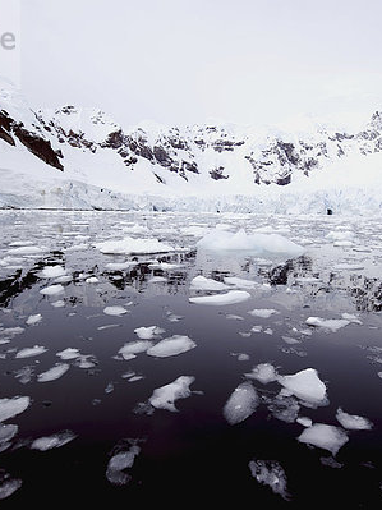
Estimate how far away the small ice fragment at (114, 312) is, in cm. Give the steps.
Edges: (103, 311), (127, 311)
True span ≈ 20.8 cm
Span in the image = 127 - 103 = 24 px
Focal length ≈ 360 px
Distance = focal length × true span / span in the image = 360 × 20.8 / 24 = 312.0 cm
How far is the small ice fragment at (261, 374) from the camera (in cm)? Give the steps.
Edges: (245, 375), (278, 375)
True span ≈ 18.8 cm
Span in the image = 278 - 245 = 33 px
Distance = focal length × true span / span in the image = 360 × 18.8 / 33 = 205.1 cm
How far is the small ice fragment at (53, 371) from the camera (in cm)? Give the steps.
Edges: (40, 382), (68, 364)
True span ≈ 18.1 cm
Span in the image = √((68 - 40)² + (382 - 364)²) = 33 px
Distance = focal length × true span / span in the image = 360 × 18.1 / 33 = 197.5 cm
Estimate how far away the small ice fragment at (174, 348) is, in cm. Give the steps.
Edges: (148, 355), (192, 339)
True span ≈ 29.6 cm
Span in the image = √((192 - 148)² + (355 - 339)²) = 47 px
Distance = focal length × true span / span in the image = 360 × 29.6 / 47 = 226.7 cm
